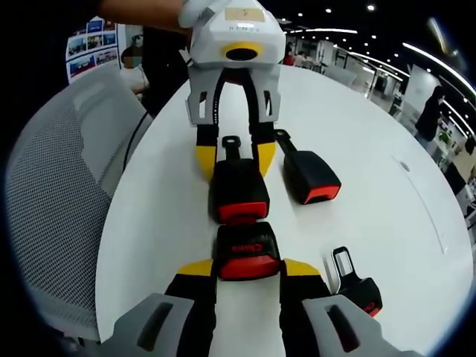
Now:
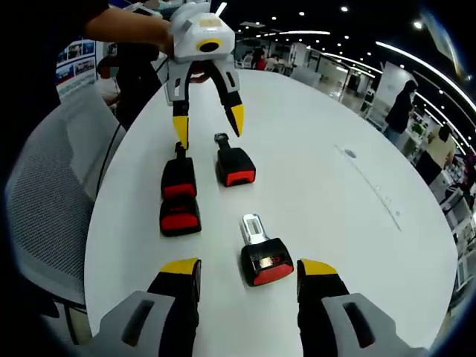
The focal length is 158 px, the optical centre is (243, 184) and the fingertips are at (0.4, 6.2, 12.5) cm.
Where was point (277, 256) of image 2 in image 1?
[372, 301]
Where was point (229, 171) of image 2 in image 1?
[311, 185]
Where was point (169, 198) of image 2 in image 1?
[229, 222]
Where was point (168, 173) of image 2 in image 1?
[222, 183]
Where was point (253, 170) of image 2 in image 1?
[339, 186]
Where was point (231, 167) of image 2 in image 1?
[312, 180]
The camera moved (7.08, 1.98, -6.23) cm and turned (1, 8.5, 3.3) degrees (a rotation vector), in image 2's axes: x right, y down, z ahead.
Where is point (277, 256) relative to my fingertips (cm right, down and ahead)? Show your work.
Match in image 1: (372, 301)
Lens distortion: too large to triangulate
Depth ~ 15.6 cm
Right of the camera ~ 3.7 cm
Down from the camera ~ 7.8 cm
Offset = (right, down, depth) - fingertips = (3.7, 7.8, 15.6) - (0.4, 6.2, 12.5) = (3.3, 1.6, 3.1) cm
Between the fingers? no
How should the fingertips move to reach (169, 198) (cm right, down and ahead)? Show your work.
Match in image 1: (229, 222)
Lens distortion: too large to triangulate
Depth ~ 19.9 cm
Right of the camera ~ -10.1 cm
Down from the camera ~ 2.0 cm
Offset = (right, down, depth) - fingertips = (-10.1, 2.0, 19.9) - (0.4, 6.2, 12.5) = (-10.5, -4.2, 7.4) cm
Between the fingers? no
